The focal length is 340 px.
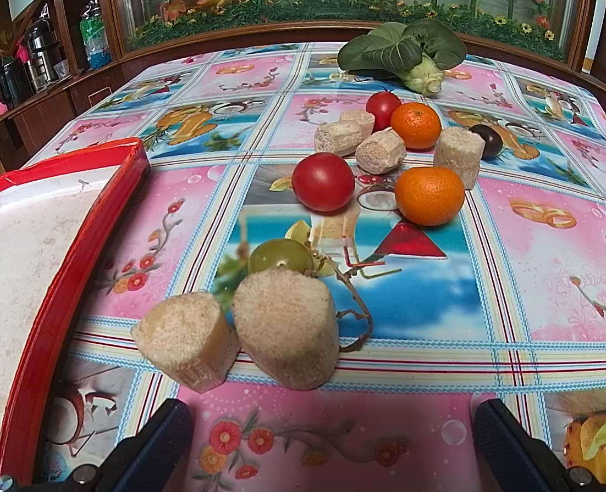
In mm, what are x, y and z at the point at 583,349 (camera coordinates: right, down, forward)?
(127, 41, 109)

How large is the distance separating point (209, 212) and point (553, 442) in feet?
0.661

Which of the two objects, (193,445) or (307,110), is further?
(307,110)

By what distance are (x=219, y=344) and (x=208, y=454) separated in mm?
39

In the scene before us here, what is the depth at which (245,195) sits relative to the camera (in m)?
0.197

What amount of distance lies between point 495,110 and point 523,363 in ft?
1.013

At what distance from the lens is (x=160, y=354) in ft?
0.309

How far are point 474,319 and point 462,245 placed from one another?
0.147 feet

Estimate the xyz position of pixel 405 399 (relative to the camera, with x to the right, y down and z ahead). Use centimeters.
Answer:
(3.6, 5.3, 10.5)

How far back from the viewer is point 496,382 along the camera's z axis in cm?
10.5

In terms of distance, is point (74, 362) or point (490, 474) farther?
point (74, 362)

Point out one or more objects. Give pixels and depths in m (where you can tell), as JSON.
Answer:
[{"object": "red tray", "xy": [79, 234], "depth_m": 0.141}, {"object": "table", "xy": [557, 234], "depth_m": 0.163}, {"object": "dark plum", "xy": [487, 139]}, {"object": "green grape", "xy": [281, 255], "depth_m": 0.127}, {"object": "patterned tablecloth", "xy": [579, 256], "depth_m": 0.150}]

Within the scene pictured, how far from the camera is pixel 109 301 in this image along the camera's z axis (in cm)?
14.7

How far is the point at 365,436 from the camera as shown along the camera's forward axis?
97 mm

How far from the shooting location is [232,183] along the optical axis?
0.208 meters

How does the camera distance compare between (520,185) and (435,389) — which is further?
(520,185)

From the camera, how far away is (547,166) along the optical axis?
0.224 m

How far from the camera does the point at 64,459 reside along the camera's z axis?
9.0 centimetres
